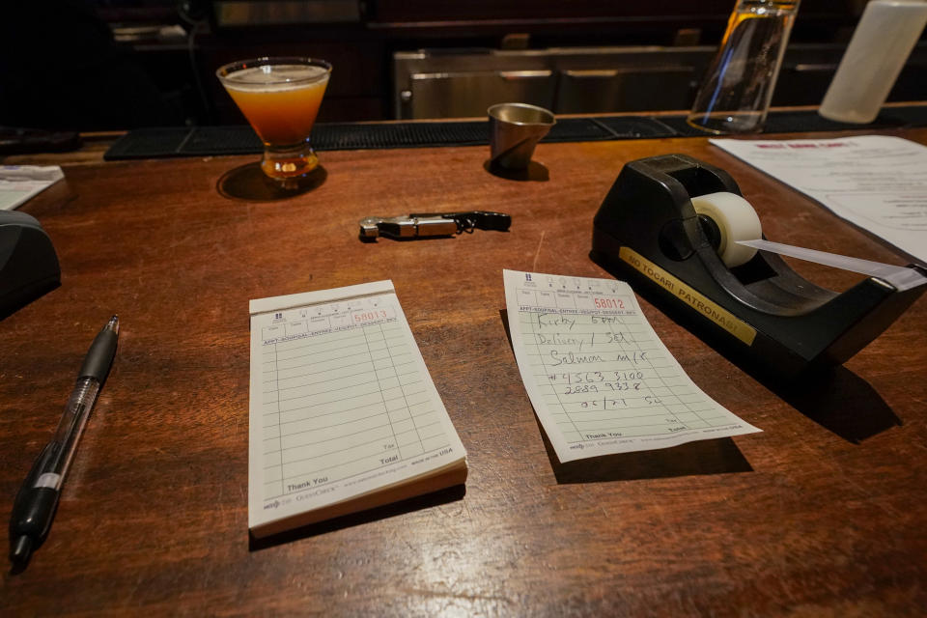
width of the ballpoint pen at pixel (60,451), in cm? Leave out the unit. 1.3
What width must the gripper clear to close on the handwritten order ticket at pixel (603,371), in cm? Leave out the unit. 8.4
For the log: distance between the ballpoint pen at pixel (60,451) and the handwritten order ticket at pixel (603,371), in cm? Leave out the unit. 26.7
